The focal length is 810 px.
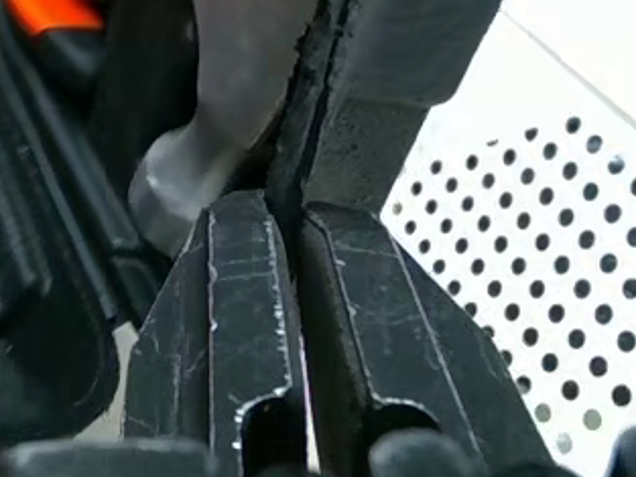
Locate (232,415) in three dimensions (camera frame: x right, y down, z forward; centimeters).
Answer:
(-0.7, 1.4, 6.2)

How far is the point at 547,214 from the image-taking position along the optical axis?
0.343 m

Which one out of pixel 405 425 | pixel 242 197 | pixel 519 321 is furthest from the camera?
pixel 519 321

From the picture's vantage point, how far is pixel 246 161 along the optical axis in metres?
0.117

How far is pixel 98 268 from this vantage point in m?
0.158

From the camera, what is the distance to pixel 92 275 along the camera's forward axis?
6.23 inches

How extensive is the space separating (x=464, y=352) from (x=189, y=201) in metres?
0.069

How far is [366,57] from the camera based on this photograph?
96 millimetres

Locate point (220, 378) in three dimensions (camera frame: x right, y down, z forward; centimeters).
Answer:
(-0.8, 1.1, 6.5)

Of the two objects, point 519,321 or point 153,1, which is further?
point 519,321

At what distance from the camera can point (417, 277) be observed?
0.082 meters

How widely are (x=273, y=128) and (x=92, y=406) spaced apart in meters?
0.069

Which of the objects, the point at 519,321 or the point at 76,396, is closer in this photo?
the point at 76,396

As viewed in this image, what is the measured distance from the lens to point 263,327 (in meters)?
0.070

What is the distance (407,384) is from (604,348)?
0.885ft

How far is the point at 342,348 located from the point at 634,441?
0.93 inches

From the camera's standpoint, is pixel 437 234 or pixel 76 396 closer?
pixel 76 396

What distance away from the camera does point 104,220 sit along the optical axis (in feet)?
0.516

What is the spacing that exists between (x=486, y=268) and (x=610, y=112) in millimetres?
81

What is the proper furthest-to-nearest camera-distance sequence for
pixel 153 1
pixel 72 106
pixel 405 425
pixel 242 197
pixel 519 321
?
pixel 519 321
pixel 72 106
pixel 153 1
pixel 242 197
pixel 405 425

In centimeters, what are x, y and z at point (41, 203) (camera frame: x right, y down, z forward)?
(-6.0, -0.8, 16.9)

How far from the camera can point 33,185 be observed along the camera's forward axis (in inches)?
6.76
